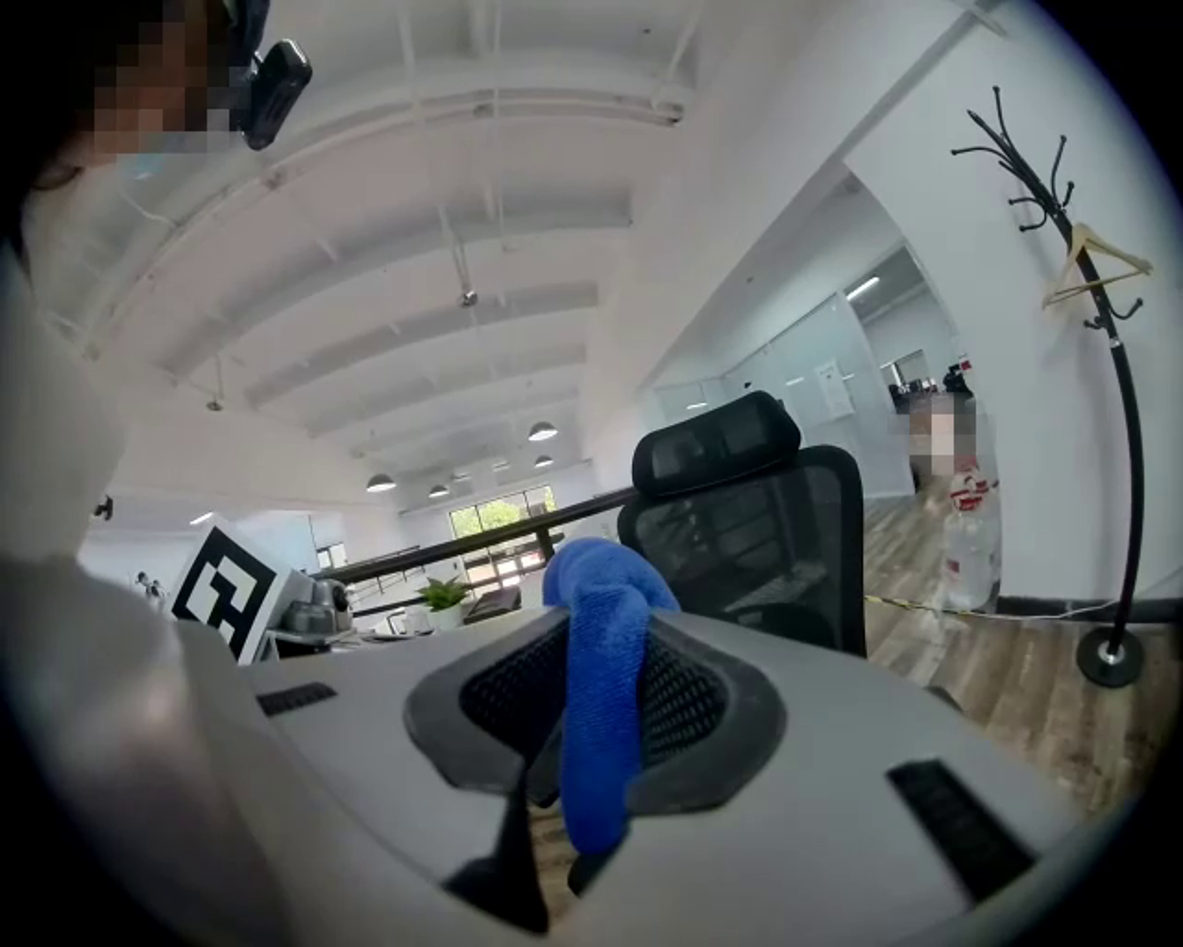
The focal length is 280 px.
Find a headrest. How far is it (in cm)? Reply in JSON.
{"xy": [749, 435], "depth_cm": 52.5}
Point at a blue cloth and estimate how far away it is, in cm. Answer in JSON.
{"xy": [610, 590], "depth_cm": 8.9}
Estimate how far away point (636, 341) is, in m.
3.094
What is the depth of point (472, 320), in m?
3.182
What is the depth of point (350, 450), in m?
4.568
